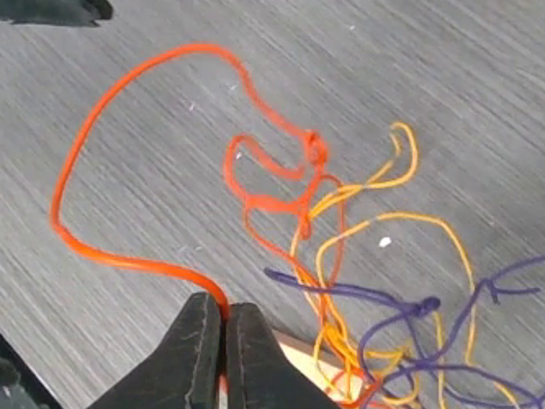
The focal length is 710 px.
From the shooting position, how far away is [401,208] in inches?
12.37

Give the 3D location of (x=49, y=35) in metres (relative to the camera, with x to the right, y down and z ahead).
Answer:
(-0.120, -0.091, 0.379)

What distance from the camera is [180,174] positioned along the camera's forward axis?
0.353 meters

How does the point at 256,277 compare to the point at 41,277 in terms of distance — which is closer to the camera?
the point at 256,277

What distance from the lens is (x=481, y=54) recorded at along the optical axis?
301 millimetres

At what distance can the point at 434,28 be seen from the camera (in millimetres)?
307

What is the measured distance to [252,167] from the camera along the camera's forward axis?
0.339 m

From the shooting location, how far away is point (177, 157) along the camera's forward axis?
0.353m

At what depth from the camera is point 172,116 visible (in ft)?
1.159

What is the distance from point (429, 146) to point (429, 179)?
0.014m

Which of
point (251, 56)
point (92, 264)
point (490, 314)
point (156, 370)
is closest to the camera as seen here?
point (156, 370)

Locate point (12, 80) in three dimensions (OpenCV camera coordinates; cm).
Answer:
(-14.5, -6.9, 38.9)

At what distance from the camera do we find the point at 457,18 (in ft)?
0.997

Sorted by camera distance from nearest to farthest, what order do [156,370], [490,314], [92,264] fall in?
[156,370] → [490,314] → [92,264]

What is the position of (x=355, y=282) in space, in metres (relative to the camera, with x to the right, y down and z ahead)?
(0.037, 0.035, 0.322)

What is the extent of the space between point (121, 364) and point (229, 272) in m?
0.081

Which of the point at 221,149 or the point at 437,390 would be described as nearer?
the point at 437,390

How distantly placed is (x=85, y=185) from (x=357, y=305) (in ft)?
0.515

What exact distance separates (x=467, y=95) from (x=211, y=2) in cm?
12.9

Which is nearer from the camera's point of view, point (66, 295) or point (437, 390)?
point (437, 390)

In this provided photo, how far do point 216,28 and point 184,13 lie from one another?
0.065 feet

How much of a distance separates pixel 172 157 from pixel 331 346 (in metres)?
0.121

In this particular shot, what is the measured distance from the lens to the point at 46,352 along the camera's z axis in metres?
0.385
